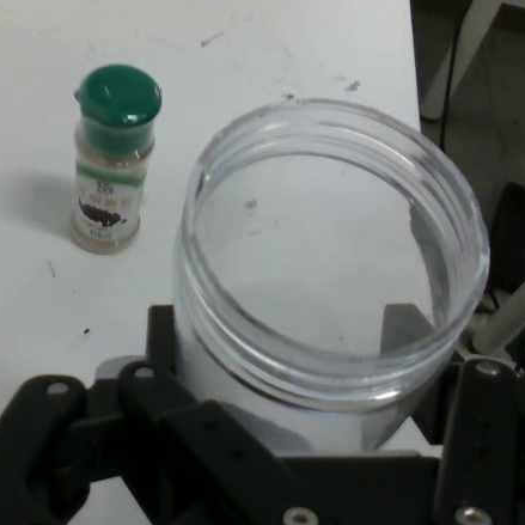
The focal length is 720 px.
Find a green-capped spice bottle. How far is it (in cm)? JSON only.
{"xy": [120, 97], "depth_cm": 31.8}
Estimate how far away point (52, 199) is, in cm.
41.2
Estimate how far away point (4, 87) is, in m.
0.454
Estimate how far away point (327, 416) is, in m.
0.151
